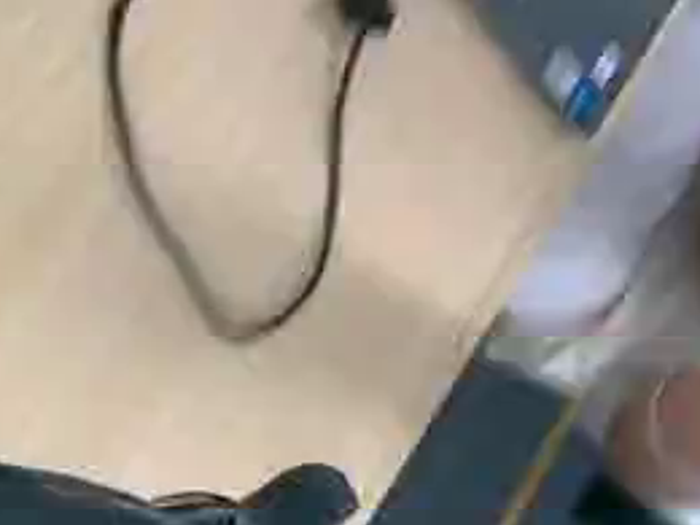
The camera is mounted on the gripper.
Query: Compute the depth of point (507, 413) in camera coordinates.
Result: Its depth is about 202.2 centimeters.
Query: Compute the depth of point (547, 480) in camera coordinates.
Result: Its depth is about 219.5 centimeters.
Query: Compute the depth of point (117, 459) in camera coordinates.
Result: Its depth is about 50.2 centimeters.
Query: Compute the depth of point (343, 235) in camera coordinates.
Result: Its depth is about 53.2 centimeters.
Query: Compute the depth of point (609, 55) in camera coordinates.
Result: Its depth is about 57.4 centimeters.
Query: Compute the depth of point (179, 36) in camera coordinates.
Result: Its depth is about 43.9 centimeters.
